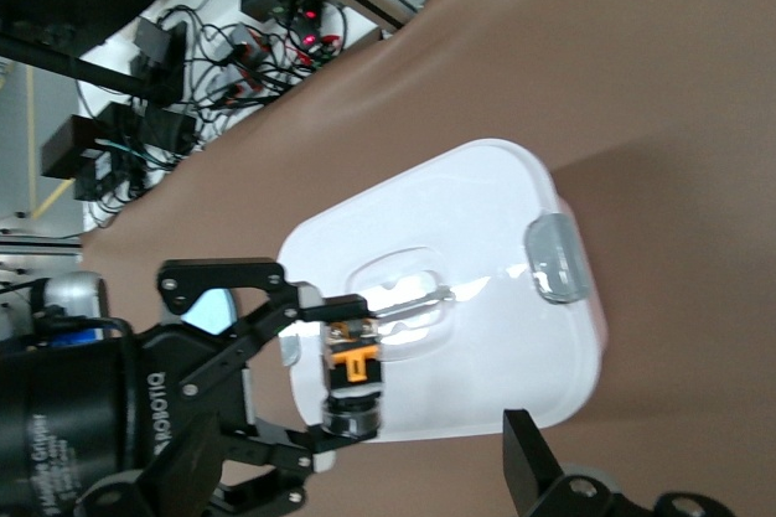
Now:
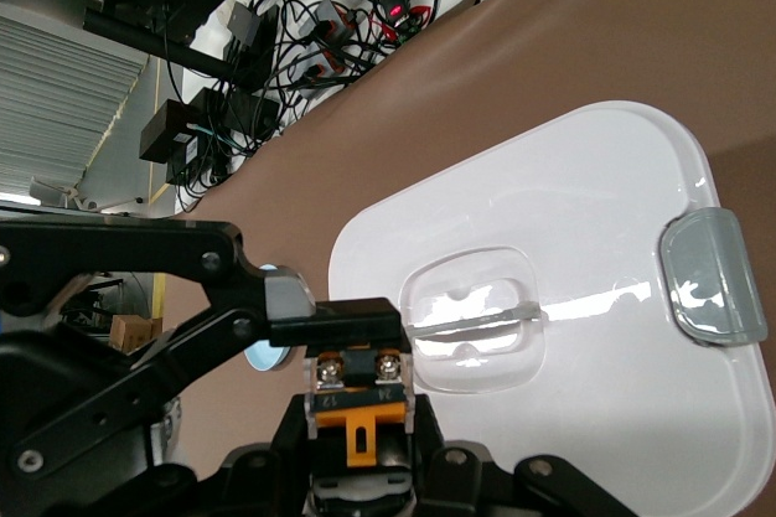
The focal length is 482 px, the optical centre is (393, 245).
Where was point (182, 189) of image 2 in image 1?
[94, 204]
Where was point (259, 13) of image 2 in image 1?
[166, 28]
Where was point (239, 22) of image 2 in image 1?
[147, 39]
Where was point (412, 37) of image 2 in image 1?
[325, 64]
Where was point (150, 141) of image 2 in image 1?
[55, 158]
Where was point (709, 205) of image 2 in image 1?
[553, 211]
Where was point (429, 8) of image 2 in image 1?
[339, 37]
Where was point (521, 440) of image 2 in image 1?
[444, 386]
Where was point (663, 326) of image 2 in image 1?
[529, 293]
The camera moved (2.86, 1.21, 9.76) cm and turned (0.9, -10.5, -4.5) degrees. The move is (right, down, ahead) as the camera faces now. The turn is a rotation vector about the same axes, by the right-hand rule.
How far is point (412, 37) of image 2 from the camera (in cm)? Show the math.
In image 1: (325, 64)
Lens distortion: small
With the camera's turn undone = (325, 64) rotated by (-0.9, 10.5, 4.5) degrees = (428, 72)
Disparity in y = 72 - 37 = 35 px
Pixels from centre = 72 - 245 = -173 px
Depth = (focal length * move down - pixels from centre * move ahead) / disparity = (482 * 1.21 - (-173) * 9.76) / 35 = (583.22 - (-1688.48)) / 35 = 2271.7 / 35 = 64.9 cm
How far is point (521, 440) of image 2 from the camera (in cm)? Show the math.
In image 1: (444, 386)
Lens distortion: small
With the camera's turn undone = (444, 386) rotated by (-0.9, 10.5, 4.5) degrees = (524, 407)
Disparity in y = 407 - 440 = -33 px
Pixels from centre = 407 - 245 = 162 px
Depth = (focal length * move down - pixels from centre * move ahead) / disparity = (482 * 1.21 - 162 * 9.76) / (-33) = (583.22 - 1581.12) / (-33) = -997.9 / (-33) = 30.2 cm
